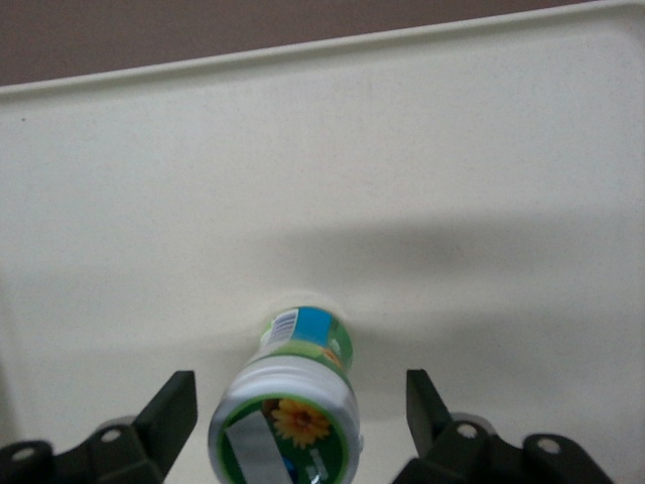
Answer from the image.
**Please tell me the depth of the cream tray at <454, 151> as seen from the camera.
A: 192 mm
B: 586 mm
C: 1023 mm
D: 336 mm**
A: 192 mm

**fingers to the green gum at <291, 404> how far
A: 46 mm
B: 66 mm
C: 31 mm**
C: 31 mm

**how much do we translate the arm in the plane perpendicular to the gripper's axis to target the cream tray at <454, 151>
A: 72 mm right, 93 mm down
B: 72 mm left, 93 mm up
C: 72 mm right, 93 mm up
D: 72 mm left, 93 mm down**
C: 72 mm right, 93 mm up

